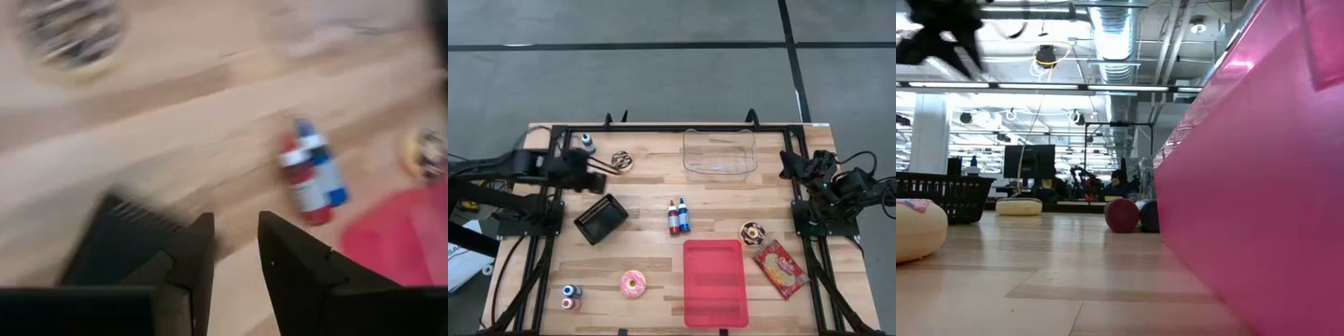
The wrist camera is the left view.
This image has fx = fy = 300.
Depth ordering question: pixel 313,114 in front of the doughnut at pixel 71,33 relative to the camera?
No
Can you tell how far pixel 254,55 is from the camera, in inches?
~15.3 in
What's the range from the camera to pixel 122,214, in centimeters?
~24.8 cm
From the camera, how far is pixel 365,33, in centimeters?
~51.4 cm
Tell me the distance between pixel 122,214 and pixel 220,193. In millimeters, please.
~122 mm
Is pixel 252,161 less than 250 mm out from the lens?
No
